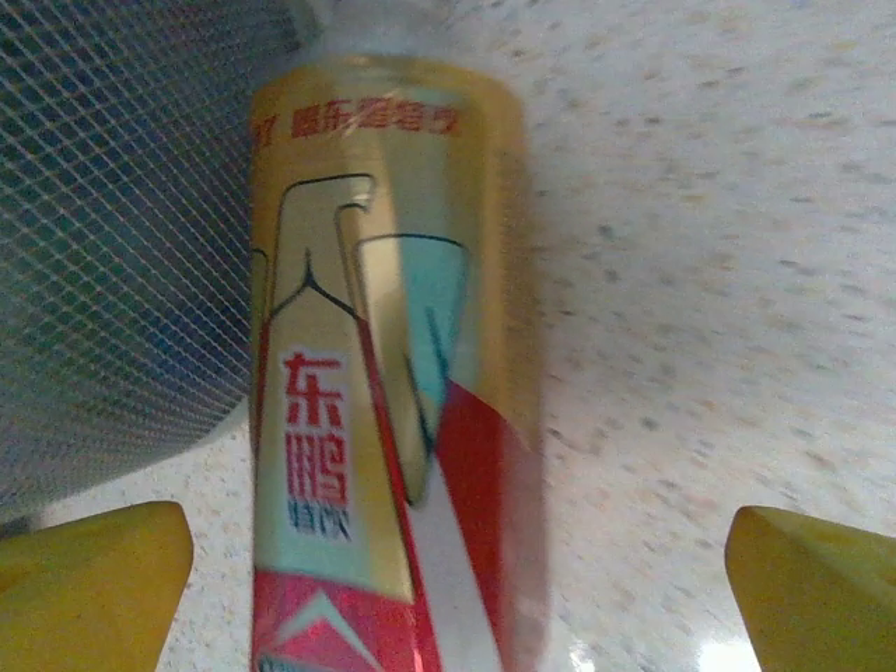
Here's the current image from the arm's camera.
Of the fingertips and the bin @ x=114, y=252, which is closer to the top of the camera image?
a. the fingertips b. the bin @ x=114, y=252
b.

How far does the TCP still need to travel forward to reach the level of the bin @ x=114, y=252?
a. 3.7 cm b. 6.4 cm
a.

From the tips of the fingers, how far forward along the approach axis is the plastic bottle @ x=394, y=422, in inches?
0.6 in

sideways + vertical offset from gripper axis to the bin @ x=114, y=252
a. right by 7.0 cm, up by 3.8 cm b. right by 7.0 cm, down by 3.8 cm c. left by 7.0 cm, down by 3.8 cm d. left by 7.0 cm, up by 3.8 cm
d.

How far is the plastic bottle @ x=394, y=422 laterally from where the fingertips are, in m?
left by 0.012 m

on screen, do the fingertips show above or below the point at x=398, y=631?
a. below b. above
b.

